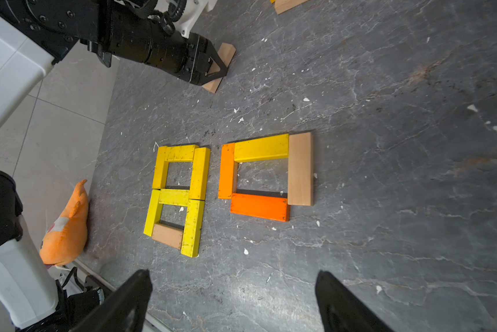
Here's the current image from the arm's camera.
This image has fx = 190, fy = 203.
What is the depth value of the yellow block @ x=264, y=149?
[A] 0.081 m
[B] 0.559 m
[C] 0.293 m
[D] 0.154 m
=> [C]
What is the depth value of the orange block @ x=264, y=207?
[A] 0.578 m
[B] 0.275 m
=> [B]
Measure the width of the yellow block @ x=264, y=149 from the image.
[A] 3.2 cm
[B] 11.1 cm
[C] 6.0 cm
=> [A]
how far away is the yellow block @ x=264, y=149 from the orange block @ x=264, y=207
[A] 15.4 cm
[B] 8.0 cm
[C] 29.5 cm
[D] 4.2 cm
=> [B]
